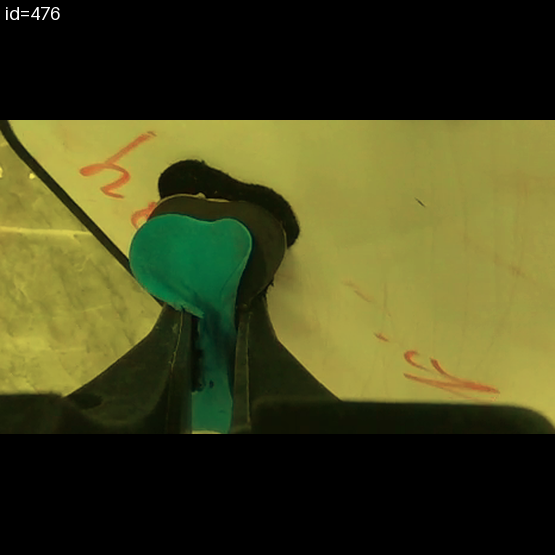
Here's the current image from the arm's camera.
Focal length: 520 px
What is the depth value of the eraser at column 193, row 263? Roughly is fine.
0.12 meters
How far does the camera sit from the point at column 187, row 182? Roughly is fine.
0.14 meters
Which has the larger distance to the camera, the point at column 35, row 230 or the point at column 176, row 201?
The point at column 35, row 230
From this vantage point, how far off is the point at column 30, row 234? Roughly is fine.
0.22 meters
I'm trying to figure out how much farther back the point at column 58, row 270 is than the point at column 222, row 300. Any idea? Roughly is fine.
0.10 meters
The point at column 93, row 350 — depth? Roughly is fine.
0.23 meters
